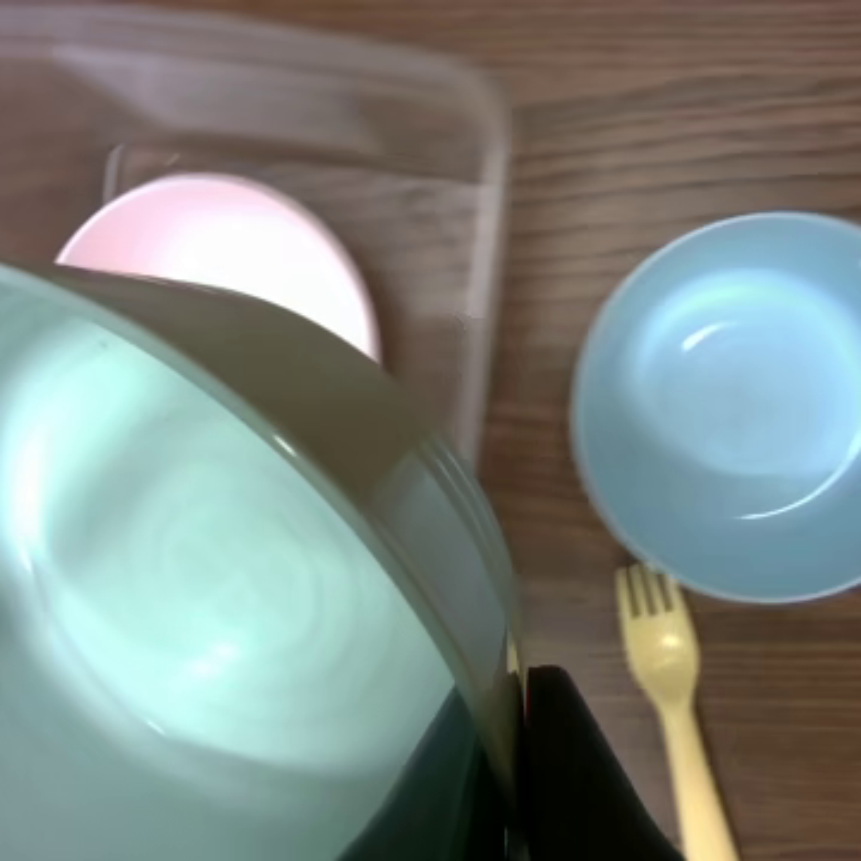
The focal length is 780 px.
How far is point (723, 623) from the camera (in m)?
0.290
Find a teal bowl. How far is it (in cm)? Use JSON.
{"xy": [776, 402], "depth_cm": 27.7}
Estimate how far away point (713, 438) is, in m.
0.282
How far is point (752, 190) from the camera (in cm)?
27.1
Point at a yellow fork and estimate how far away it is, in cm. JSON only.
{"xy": [651, 608], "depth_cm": 29.0}
